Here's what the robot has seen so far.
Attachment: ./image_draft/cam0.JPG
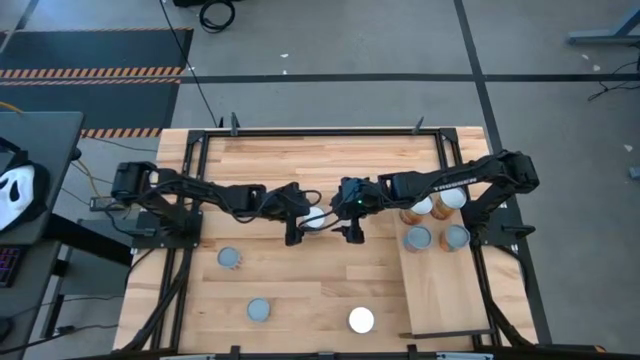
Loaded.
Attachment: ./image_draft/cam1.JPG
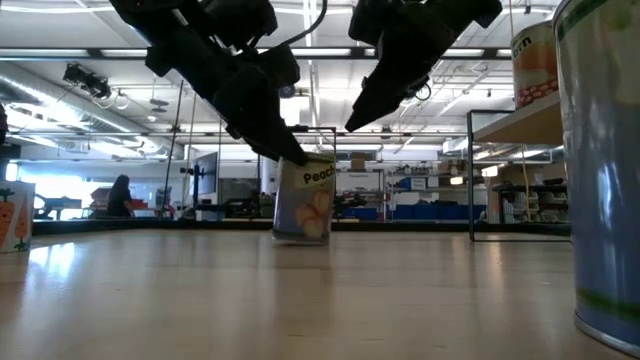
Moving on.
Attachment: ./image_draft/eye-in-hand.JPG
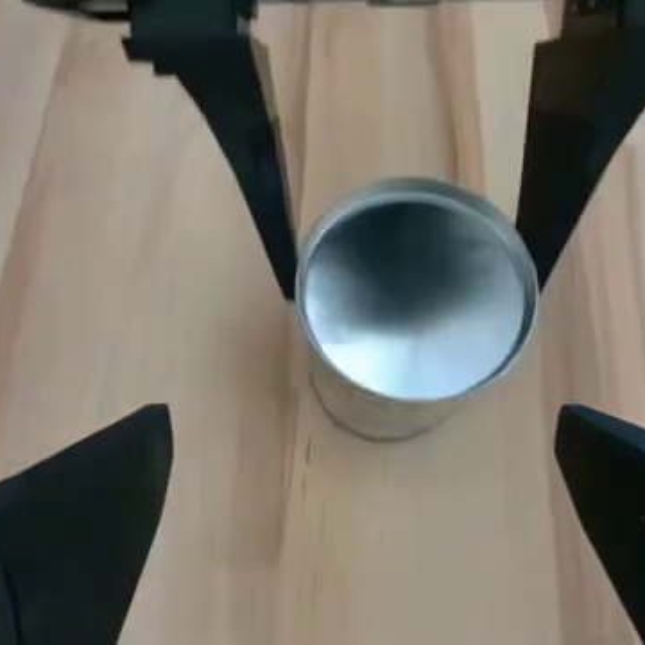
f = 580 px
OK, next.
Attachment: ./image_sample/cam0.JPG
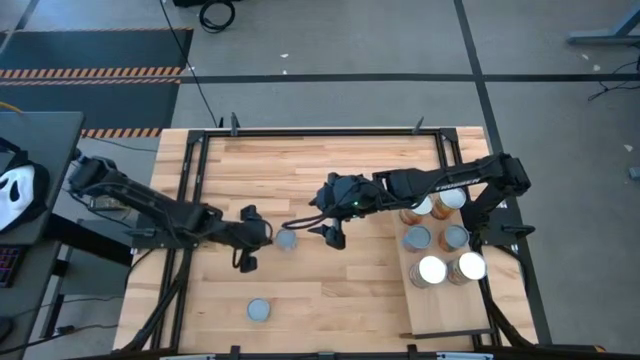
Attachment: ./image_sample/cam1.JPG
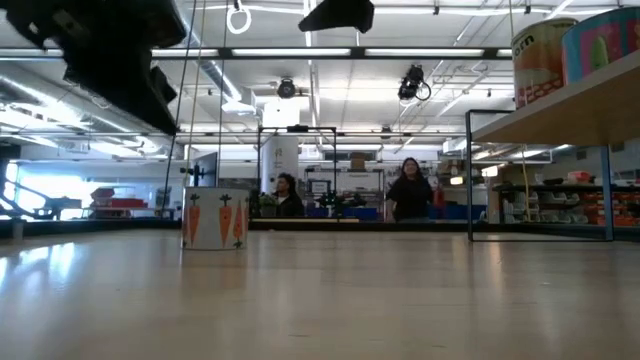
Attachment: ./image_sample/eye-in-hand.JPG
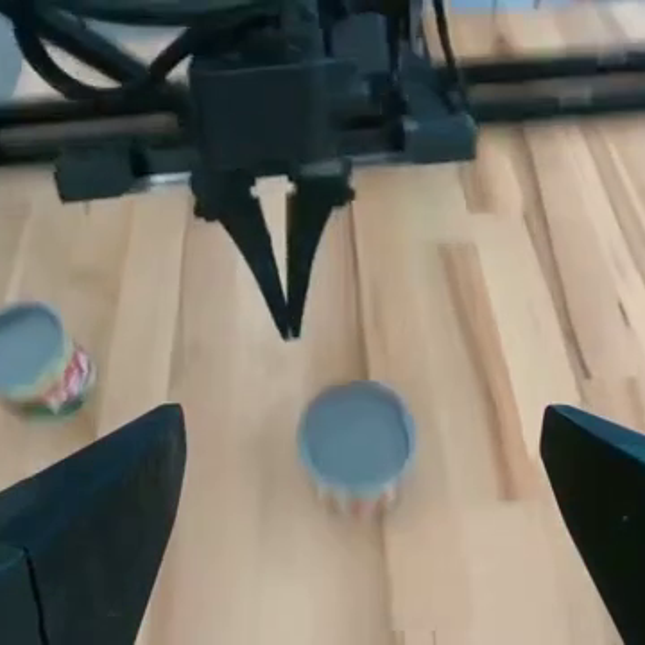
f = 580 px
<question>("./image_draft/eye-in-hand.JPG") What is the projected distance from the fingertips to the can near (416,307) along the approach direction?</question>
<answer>59mm</answer>
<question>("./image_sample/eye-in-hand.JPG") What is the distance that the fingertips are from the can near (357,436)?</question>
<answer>218mm</answer>
